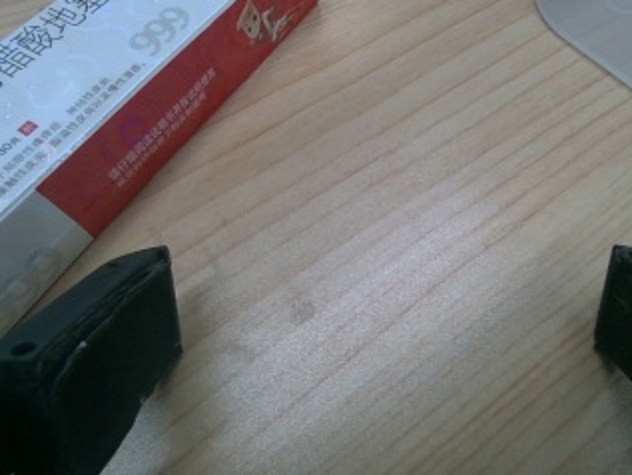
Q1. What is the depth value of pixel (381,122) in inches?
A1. 5

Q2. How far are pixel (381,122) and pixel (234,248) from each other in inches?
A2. 2

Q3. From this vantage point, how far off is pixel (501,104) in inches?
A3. 5

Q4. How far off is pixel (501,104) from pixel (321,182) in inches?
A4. 2

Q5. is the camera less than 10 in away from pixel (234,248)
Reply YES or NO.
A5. YES

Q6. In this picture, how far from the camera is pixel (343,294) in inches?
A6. 4

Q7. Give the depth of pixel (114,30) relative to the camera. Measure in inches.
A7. 4

